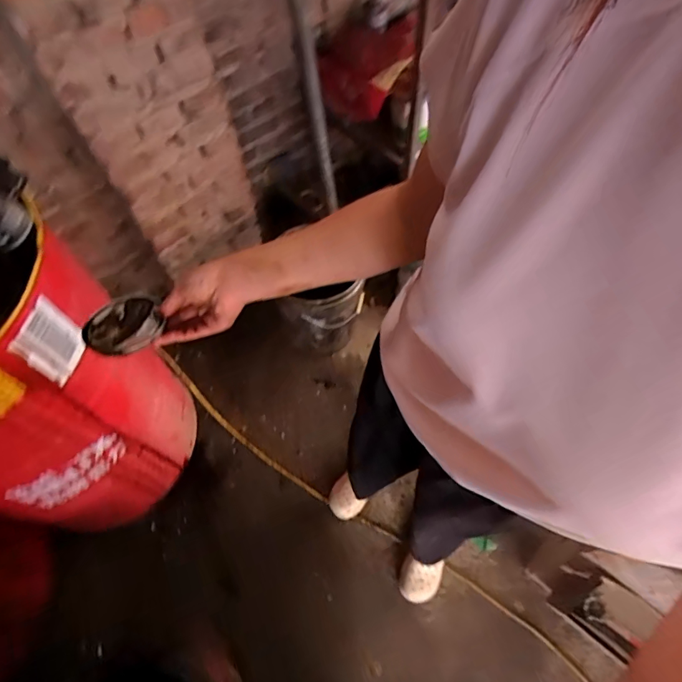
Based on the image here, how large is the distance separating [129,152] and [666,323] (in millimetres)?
1193

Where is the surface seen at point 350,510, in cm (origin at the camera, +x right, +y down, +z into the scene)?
(2.6, 49.0, 128.6)

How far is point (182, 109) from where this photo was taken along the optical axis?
3.640ft

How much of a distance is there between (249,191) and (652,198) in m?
1.45

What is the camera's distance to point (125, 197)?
1.15 m

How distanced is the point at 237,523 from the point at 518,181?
52.80 inches

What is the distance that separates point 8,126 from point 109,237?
35.1cm

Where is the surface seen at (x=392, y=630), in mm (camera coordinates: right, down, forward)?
(138, 779, 1195)

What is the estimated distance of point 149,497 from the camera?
1.24 m

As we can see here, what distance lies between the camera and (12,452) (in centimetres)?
78.5

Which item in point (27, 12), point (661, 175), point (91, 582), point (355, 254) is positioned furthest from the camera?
point (91, 582)

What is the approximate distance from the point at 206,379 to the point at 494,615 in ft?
3.55

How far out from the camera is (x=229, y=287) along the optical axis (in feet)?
1.64

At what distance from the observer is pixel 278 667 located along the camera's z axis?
45.73 inches

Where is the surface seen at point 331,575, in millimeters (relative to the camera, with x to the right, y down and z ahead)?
(-27, 656, 1244)

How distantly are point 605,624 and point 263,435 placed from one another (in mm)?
987

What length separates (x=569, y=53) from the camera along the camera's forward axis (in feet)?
0.63

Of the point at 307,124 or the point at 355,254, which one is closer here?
the point at 355,254

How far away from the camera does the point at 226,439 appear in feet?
4.67

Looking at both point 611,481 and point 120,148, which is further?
point 120,148

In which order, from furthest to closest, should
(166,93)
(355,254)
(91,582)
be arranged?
(91,582), (166,93), (355,254)

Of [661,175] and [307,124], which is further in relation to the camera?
[307,124]

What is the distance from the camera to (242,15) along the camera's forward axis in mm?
1207
